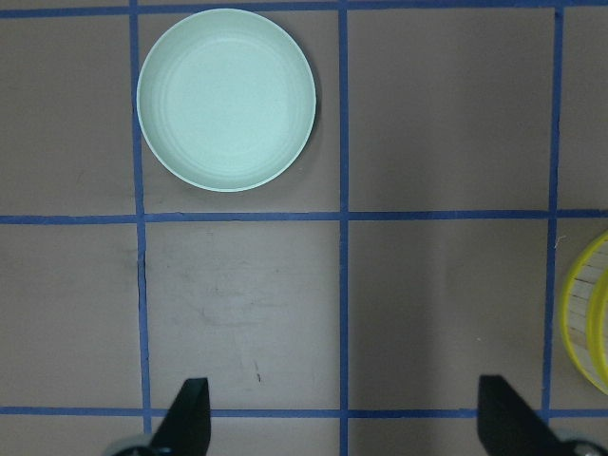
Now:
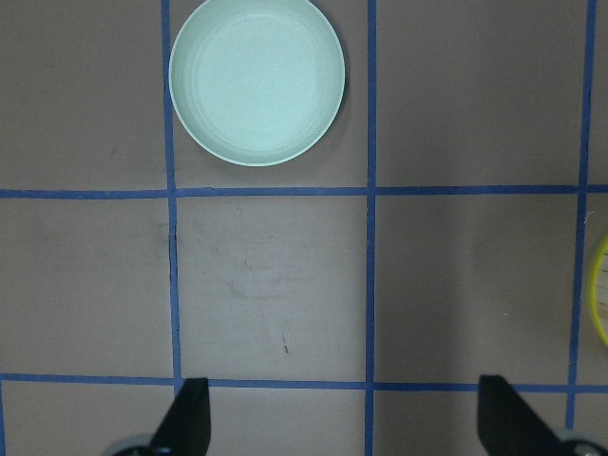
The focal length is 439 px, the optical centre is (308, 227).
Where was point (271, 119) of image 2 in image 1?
[242, 143]
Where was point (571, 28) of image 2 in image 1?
[539, 55]
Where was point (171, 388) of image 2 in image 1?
[140, 418]
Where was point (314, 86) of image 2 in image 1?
[286, 111]
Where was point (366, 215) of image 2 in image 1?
[338, 240]
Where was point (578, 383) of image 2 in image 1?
[551, 407]
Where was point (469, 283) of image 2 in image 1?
[443, 308]
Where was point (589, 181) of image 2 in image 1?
[559, 206]
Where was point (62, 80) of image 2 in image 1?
[26, 102]
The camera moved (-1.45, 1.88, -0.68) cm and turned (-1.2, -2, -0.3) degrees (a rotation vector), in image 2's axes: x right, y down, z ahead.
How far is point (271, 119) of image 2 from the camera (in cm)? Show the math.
Match in image 1: (242, 143)
Lens distortion: small
Corrected for the turn = (242, 143) rotated by (1.2, 2, 0.3) degrees = (258, 134)
Shift in y = 134 - 119 = 15 px
Pixels from centre = 134 - 227 = -93 px
Depth = (focal length * move down - pixels from centre * move ahead) / shift = (439 * 1.88 - (-93) * (-0.68)) / 15 = (825.32 - 63.24) / 15 = 762.08 / 15 = 50.8 cm
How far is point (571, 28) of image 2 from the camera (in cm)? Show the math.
Match in image 1: (539, 55)
Lens distortion: small
Corrected for the turn = (539, 55) rotated by (1.2, 2, 0.3) degrees = (562, 42)
Shift in y = 42 - 28 = 14 px
Pixels from centre = 42 - 227 = -185 px
Depth = (focal length * move down - pixels from centre * move ahead) / shift = (439 * 1.88 - (-185) * (-0.68)) / 14 = (825.32 - 125.8) / 14 = 699.52 / 14 = 50.0 cm
